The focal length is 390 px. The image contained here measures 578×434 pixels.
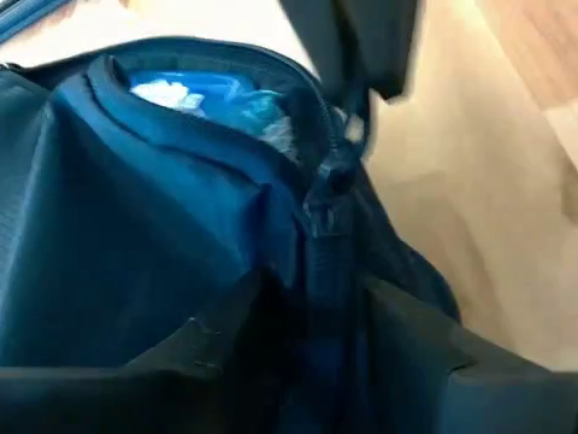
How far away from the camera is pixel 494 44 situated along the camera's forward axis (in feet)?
0.675

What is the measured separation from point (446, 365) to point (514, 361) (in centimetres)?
1.1

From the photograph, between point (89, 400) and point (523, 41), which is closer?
point (89, 400)

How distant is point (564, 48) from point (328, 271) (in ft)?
0.585

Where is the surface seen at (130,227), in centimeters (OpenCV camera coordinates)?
(-5.9, 0.4, 14.4)

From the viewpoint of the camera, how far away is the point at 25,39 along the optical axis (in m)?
0.482

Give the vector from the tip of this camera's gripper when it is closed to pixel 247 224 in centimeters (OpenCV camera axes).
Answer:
(-1.8, -1.8, 0.3)

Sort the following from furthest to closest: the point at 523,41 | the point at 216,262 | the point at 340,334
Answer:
the point at 523,41
the point at 216,262
the point at 340,334

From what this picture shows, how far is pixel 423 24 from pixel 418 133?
0.079 m

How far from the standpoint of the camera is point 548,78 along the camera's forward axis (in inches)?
7.29

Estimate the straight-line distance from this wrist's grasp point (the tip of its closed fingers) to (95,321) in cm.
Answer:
8.0

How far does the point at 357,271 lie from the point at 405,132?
12.3 centimetres

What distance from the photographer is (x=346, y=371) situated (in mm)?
94

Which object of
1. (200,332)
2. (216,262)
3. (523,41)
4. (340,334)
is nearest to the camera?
(200,332)

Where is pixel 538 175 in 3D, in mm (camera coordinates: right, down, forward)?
(105, -17, 166)

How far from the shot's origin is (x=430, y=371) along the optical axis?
2.50 inches

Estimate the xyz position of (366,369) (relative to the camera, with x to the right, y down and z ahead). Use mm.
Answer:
(18, 36, 92)

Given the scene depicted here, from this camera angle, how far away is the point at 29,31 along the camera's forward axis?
490 mm

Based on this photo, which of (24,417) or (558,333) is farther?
(558,333)

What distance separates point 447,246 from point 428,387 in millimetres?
113

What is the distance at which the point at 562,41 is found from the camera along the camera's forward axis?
0.191m

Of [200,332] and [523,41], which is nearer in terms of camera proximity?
[200,332]

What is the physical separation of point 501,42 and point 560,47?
26 millimetres

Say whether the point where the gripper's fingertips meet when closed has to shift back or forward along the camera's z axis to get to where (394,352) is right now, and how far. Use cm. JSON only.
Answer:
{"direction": "back", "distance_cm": 3.3}

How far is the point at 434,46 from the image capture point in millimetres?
220

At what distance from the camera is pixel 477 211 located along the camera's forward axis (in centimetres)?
16.9

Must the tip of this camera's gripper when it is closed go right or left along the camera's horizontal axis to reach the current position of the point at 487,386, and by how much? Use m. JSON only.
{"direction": "right", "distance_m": 0.019}
